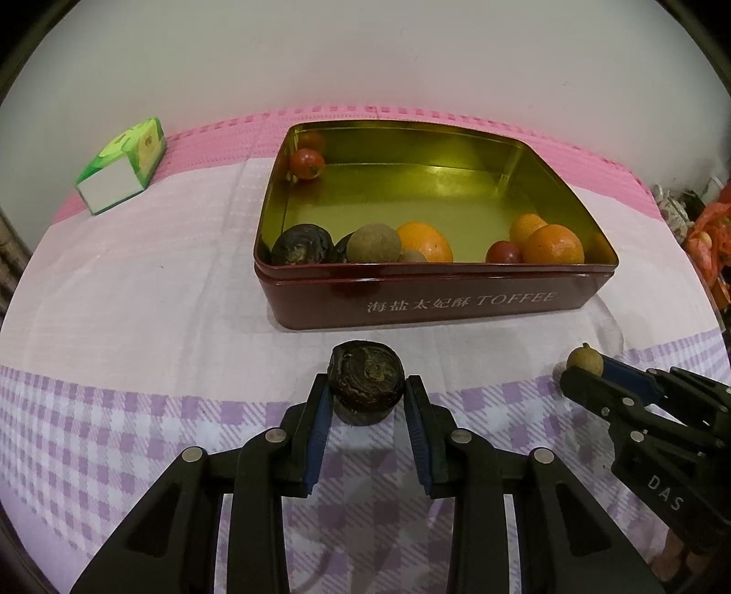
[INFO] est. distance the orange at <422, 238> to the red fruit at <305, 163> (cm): 13.1
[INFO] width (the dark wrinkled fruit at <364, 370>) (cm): 3.1
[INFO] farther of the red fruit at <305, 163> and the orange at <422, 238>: red fruit
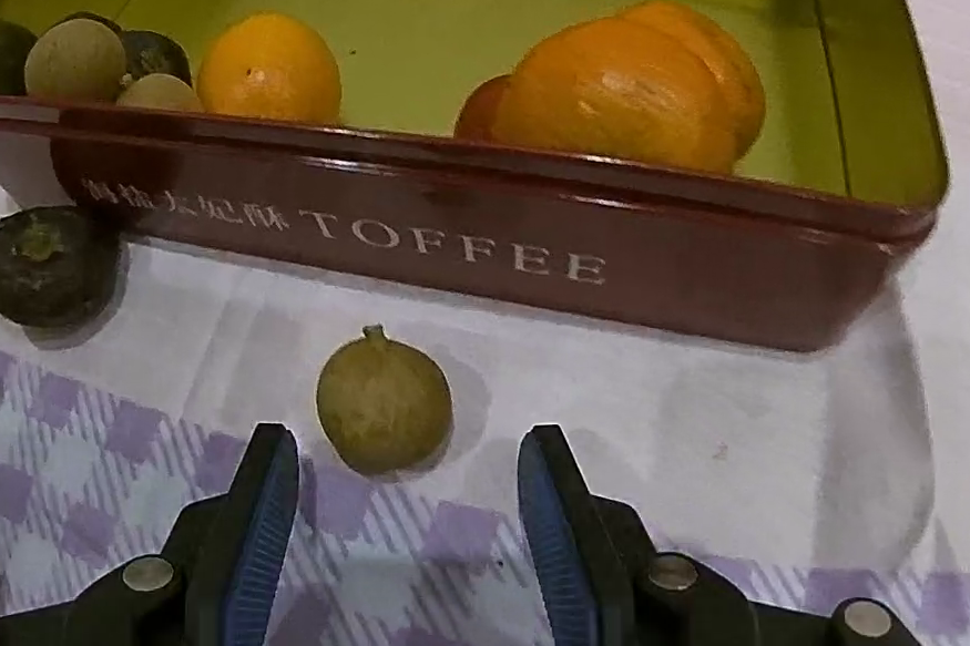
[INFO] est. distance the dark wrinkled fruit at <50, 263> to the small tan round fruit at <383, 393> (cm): 8.7
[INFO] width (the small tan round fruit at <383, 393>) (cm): 2.4
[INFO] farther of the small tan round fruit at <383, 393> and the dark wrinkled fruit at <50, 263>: dark wrinkled fruit
